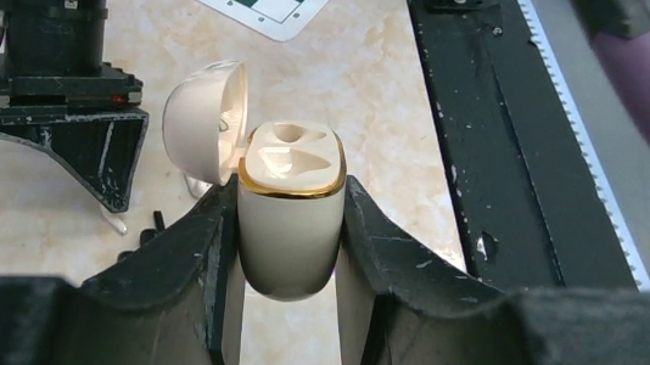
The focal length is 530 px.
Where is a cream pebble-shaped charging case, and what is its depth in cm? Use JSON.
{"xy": [285, 162], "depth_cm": 10.7}
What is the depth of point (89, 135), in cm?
33.5
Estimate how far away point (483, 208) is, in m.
0.41
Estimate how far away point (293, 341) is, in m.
0.34
